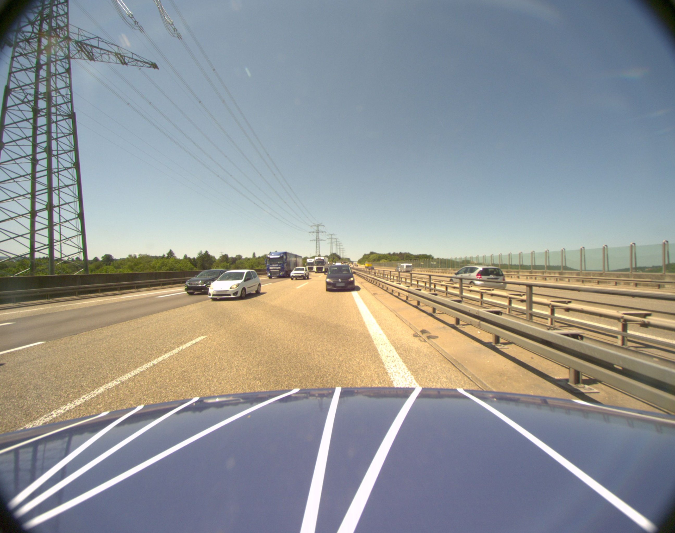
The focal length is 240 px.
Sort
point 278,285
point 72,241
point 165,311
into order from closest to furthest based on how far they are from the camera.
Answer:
point 165,311, point 278,285, point 72,241

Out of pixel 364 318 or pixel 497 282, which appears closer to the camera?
pixel 364 318

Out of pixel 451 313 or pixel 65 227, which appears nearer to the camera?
pixel 451 313

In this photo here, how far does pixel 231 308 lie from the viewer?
10131 mm

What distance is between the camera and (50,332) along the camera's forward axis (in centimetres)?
687

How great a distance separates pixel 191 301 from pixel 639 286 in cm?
3175

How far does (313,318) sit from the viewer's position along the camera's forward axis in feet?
25.2

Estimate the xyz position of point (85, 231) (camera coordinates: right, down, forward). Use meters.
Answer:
(-38.91, -5.76, 36.41)

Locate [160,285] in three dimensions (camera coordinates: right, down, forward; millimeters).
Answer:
(-16414, 1467, 21808)

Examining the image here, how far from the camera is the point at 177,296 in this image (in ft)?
48.3

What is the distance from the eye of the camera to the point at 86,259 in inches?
1437

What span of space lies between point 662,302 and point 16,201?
63661mm

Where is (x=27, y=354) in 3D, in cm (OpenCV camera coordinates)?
(-664, 181, 505)

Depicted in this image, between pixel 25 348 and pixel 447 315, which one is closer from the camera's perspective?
pixel 447 315

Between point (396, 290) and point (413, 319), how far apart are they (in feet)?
8.09

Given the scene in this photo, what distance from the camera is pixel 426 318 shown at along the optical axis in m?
6.86

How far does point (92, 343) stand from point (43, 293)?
452 inches

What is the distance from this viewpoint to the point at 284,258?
1332 inches

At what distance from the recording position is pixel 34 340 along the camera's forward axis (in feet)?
20.1

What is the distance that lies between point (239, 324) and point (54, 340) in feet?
14.4

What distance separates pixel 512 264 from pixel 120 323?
134 ft

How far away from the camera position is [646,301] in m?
11.8

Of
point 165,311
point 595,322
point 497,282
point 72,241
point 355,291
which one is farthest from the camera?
point 72,241
